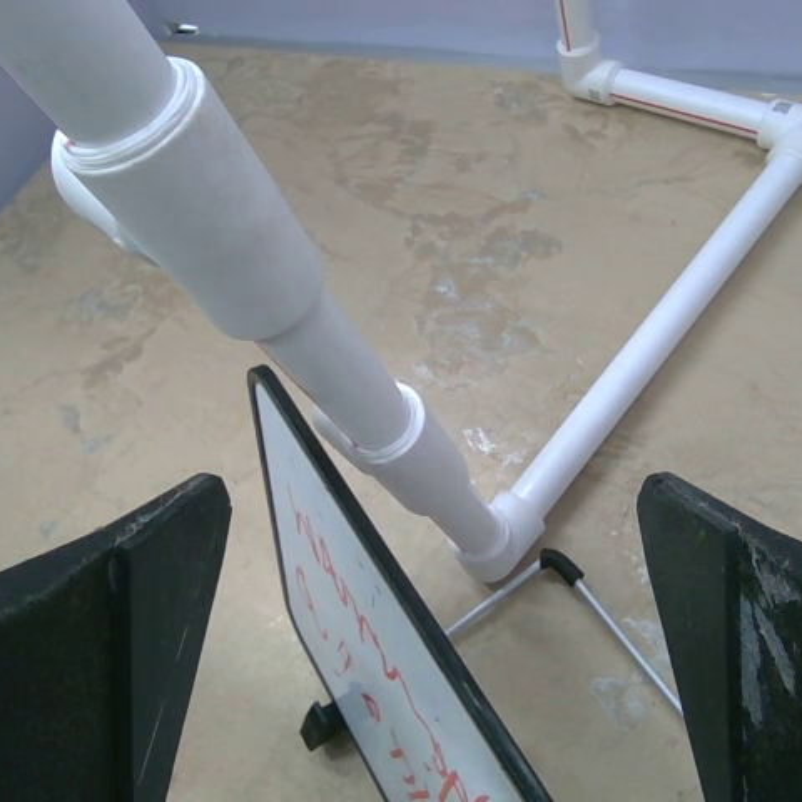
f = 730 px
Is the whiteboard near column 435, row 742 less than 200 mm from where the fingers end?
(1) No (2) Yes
(2) Yes
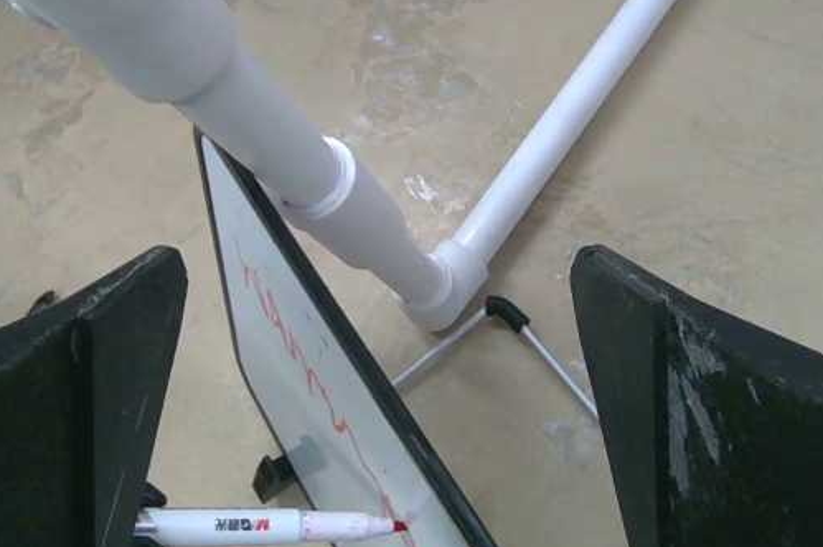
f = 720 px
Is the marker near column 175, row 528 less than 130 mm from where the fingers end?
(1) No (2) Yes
(2) Yes
